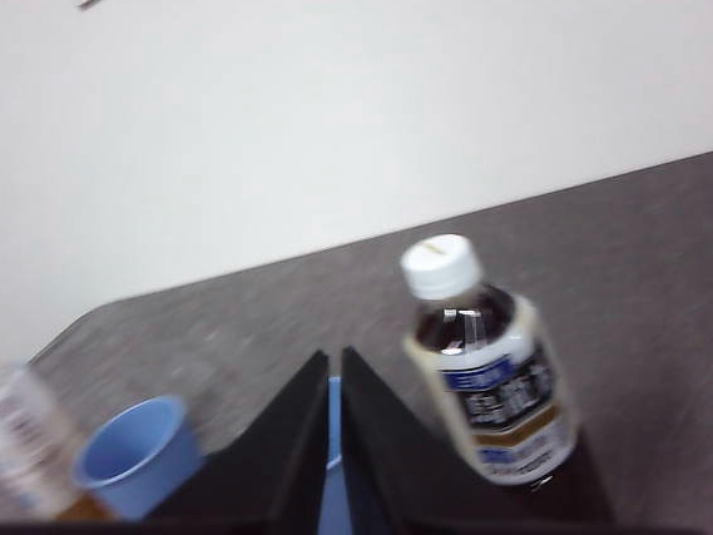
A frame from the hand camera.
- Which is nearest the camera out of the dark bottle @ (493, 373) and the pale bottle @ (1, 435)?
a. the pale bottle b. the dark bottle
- b
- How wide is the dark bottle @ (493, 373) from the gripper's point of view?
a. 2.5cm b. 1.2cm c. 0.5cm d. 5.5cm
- d
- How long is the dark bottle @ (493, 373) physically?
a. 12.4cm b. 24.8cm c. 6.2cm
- a
